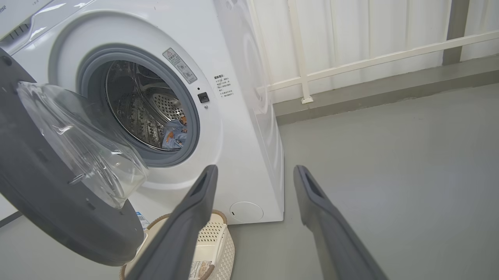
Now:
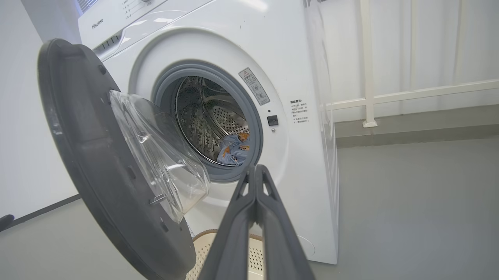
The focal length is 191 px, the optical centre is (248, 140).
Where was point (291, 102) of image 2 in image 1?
[214, 78]
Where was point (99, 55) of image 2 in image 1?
[7, 46]
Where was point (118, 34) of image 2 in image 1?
[27, 22]
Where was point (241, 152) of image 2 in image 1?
[184, 135]
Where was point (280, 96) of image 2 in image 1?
[204, 72]
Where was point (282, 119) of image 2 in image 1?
[211, 95]
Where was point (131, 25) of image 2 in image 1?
[41, 11]
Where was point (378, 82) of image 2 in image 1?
[310, 61]
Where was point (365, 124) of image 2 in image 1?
[303, 101]
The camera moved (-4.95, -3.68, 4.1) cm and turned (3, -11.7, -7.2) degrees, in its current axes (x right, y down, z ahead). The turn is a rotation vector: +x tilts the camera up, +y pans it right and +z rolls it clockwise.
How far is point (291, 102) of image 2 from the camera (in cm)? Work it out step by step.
In image 1: (214, 78)
Lens distortion: small
Without the rotation = (214, 78) rotated by (-3, 11.7, 7.2) degrees = (261, 88)
Disparity in x = 261 - 291 = -30 px
Pixels from centre = 261 - 248 = 13 px
Depth = (focal length * move right - pixels from centre * move ahead) / disparity = (191 * (-4.95) - 13 * 4.1) / (-30) = (-945.45 - 53.3) / (-30) = -998.75 / (-30) = 33.3 cm
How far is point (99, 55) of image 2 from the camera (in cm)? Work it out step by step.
In image 1: (7, 46)
Lens distortion: too large to triangulate
Depth: about 46.7 cm
